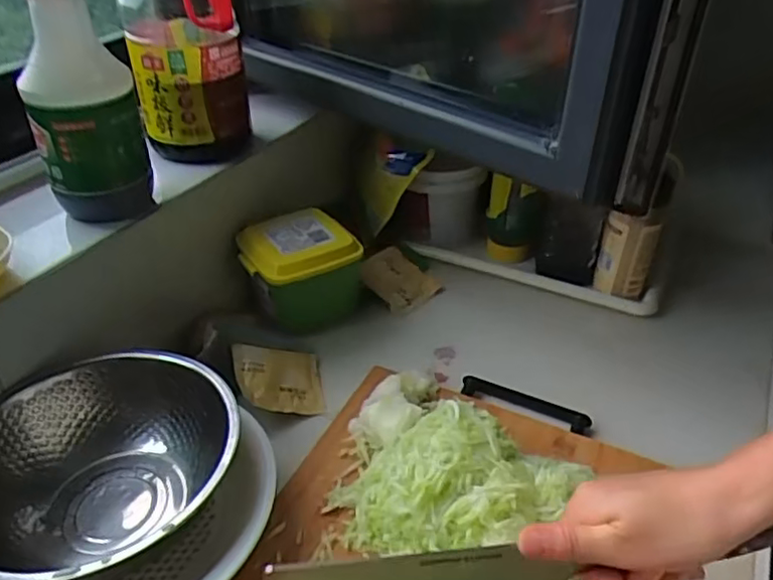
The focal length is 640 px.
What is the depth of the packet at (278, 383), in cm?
63.0
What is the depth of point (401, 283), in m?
0.777
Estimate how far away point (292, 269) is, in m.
0.671
